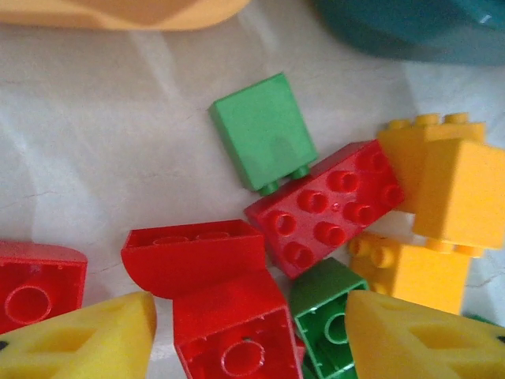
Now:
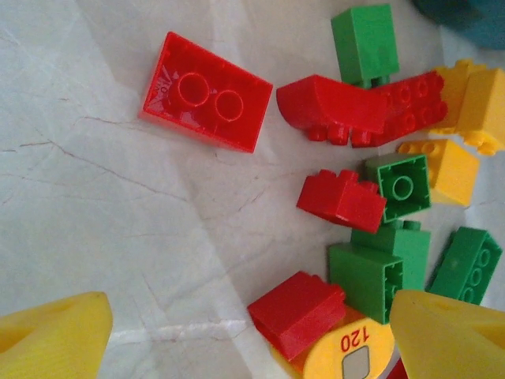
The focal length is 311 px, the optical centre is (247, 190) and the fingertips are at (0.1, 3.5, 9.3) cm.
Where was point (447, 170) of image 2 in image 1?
[406, 284]
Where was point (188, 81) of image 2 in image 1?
out of view
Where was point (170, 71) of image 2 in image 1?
out of view
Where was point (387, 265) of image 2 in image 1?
out of view
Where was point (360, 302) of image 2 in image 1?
out of view
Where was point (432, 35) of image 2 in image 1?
[388, 71]
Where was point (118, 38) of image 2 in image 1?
out of view
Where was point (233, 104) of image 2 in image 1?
[35, 302]
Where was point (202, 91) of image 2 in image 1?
out of view
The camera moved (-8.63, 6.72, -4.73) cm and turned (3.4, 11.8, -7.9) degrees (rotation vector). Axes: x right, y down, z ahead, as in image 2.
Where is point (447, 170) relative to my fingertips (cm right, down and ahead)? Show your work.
Same point in image 1: (406, 284)
Lens distortion: small
Without the rotation = (406, 284) rotated by (-3.4, -11.8, 7.9) degrees = (320, 312)
Parallax in y = 312 - 170 = 142 px
Pixels from centre = 312 - 190 = 122 px
Depth = (focal length · move down - pixels from centre · move ahead) / parallax = (311 · 6.72 - 122 · (-4.73)) / 142 = (2089.92 - (-577.06)) / 142 = 2666.98 / 142 = 18.8 cm
Right of the camera = (x - centre x) · depth / focal length = (447 - 247) · 18.8 / 311 = 12.1 cm
Down from the camera = (y - centre y) · depth / focal length = (170 - 190) · 18.8 / 311 = -1.2 cm
Offset = (right, down, depth) - fingertips = (12.1, -1.2, 18.8) - (0.1, 3.5, 9.3) = (12.0, -4.7, 9.5) cm
If I closed now, would that point be between the fingertips? no
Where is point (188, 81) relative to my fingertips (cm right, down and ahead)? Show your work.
Same point in image 1: out of view, so can't triangulate
Depth by eye ≈ 12.2 cm
Right of the camera = (x - centre x) · depth / focal length = (188 - 247) · 12.2 / 311 = -2.3 cm
Down from the camera = (y - centre y) · depth / focal length = (81 - 190) · 12.2 / 311 = -4.3 cm
Offset = (right, down, depth) - fingertips = (-2.3, -4.3, 12.2) - (0.1, 3.5, 9.3) = (-2.4, -7.8, 2.9) cm
If I closed now, would that point be between the fingertips? no
